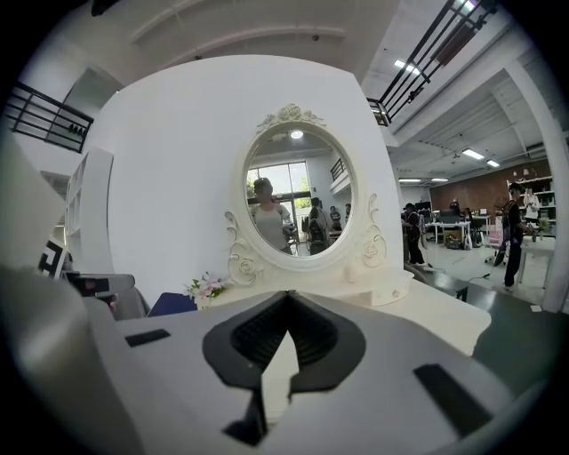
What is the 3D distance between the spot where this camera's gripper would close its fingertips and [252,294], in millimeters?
422

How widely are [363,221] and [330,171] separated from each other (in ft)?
0.82

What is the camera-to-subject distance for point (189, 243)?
0.55m

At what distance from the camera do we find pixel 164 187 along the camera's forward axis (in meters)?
0.54

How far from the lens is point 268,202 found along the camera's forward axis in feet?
1.77

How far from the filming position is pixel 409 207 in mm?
2992

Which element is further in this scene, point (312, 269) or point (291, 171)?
point (291, 171)

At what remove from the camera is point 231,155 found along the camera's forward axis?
20.88 inches

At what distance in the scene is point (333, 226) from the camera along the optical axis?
0.54 metres

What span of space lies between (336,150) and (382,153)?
25.5cm

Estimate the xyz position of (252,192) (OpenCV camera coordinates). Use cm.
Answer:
(-14.0, -13.9, 53.0)

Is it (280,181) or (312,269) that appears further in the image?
(280,181)

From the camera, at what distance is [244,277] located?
50.7 centimetres

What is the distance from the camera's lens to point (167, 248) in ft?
1.81

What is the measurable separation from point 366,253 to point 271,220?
16.08 inches

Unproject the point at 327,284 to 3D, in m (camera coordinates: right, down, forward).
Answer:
(0.154, 0.217, 0.466)

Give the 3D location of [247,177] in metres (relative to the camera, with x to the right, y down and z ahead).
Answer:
(-0.160, -0.203, 0.526)

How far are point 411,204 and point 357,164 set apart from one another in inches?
160.16

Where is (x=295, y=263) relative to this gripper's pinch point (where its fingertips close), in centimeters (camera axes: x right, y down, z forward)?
(4.2, 8.6, 38.6)

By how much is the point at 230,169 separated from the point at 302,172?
0.31 metres

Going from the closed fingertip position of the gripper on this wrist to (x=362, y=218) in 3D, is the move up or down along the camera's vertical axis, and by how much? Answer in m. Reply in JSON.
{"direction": "up", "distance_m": 0.086}

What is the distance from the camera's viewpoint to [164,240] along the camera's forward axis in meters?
0.55

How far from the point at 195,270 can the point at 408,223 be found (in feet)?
13.96

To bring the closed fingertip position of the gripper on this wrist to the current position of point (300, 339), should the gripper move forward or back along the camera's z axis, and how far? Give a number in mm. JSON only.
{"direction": "back", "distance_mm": 24}
